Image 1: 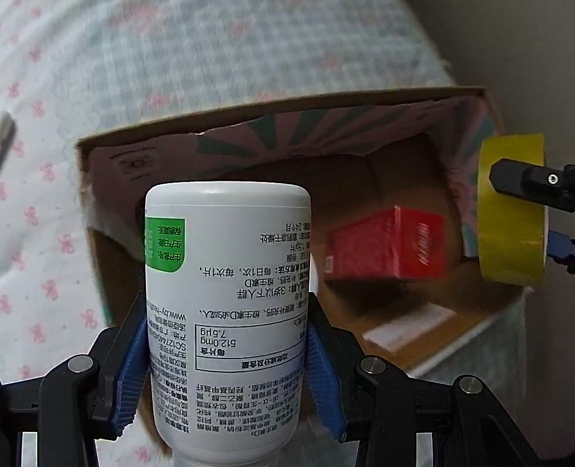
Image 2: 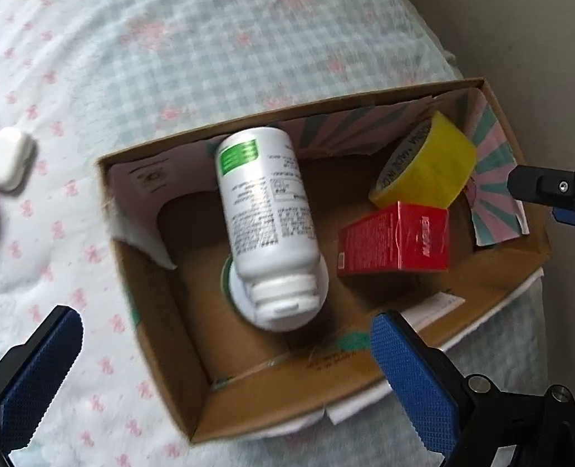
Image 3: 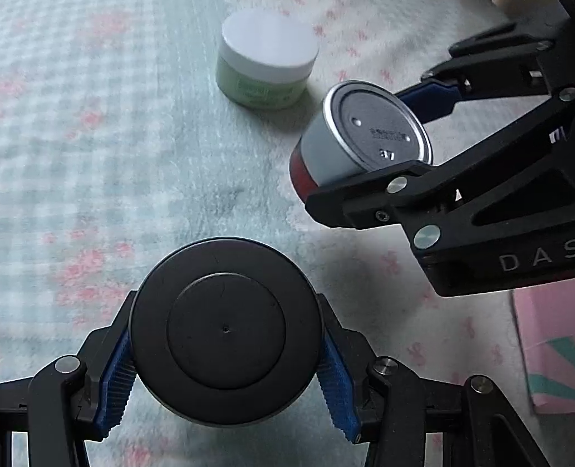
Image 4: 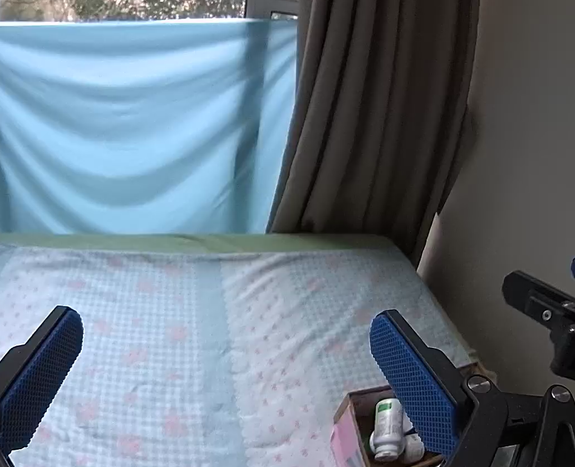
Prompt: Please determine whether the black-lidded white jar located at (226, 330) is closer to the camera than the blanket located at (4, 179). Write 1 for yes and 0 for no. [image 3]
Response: 1

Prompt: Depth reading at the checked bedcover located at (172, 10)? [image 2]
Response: It's about 0.285 meters away.

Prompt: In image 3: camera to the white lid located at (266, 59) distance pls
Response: The depth is 0.194 meters.

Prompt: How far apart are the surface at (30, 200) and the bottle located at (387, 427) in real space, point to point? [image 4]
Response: About 1.273 meters.

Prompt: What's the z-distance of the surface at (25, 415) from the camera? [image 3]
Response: 0.054 meters, roughly.

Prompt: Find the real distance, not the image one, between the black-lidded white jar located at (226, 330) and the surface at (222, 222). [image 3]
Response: It's about 0.115 meters.

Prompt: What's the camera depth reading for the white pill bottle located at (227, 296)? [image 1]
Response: Looks like 0.084 meters.

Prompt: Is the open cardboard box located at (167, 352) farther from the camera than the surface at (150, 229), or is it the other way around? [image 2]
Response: The surface at (150, 229) is farther.

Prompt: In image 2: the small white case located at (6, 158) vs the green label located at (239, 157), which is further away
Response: The small white case is the more distant one.

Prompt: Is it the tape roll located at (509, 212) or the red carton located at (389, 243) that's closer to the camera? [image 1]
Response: The tape roll.

